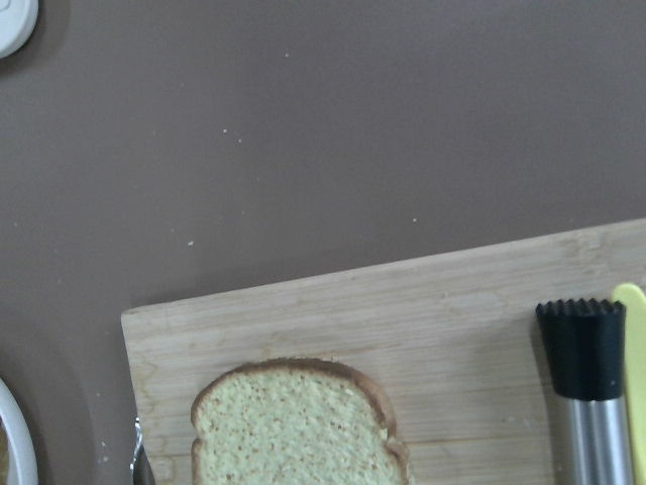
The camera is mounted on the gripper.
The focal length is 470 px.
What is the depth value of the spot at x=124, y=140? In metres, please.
0.293 m, roughly.
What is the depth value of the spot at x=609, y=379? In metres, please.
0.176 m, roughly.
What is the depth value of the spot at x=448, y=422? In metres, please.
0.221 m, roughly.
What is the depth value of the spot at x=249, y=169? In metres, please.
0.269 m, roughly.
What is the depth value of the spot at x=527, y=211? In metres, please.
0.225 m, roughly.
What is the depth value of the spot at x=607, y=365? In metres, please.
0.175 m, roughly.
